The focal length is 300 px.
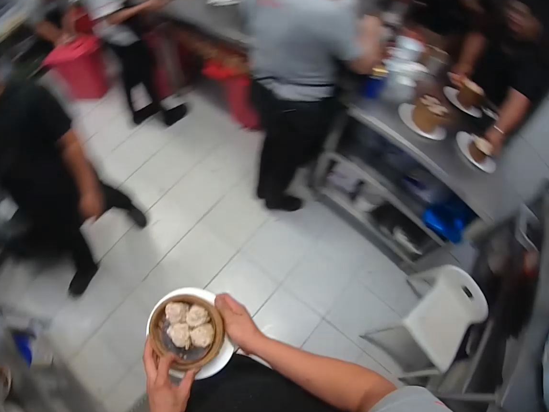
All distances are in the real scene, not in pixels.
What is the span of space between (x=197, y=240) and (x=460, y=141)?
55.44 inches

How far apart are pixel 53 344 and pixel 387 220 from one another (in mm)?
1893

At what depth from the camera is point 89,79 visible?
1683 mm

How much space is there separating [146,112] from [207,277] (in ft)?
3.987

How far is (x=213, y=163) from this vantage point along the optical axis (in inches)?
71.40

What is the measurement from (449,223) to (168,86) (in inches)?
72.01

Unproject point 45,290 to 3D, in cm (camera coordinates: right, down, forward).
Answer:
(-123.3, 42.2, 119.0)

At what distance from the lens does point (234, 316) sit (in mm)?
537

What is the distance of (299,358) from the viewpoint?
0.470 meters

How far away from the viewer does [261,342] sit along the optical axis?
0.504 meters

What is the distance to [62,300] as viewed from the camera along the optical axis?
1.225m

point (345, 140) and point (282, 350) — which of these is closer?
point (282, 350)

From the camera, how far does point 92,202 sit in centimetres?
89.9

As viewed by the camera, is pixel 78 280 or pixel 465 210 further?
pixel 78 280

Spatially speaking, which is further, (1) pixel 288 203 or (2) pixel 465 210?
(1) pixel 288 203

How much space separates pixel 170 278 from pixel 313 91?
1188 millimetres

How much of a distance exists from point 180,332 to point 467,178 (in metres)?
1.116

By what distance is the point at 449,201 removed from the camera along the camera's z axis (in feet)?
3.640

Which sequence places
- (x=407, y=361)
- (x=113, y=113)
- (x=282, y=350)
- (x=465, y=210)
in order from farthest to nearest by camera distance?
(x=113, y=113)
(x=407, y=361)
(x=465, y=210)
(x=282, y=350)

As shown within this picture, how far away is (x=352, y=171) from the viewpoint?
1.452m

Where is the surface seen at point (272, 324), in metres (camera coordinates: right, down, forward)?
(0.000, 0.626, 1.479)

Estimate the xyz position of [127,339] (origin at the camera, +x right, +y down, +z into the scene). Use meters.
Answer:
(-0.734, 0.661, 1.230)

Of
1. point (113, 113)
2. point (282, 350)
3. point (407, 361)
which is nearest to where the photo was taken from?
point (282, 350)
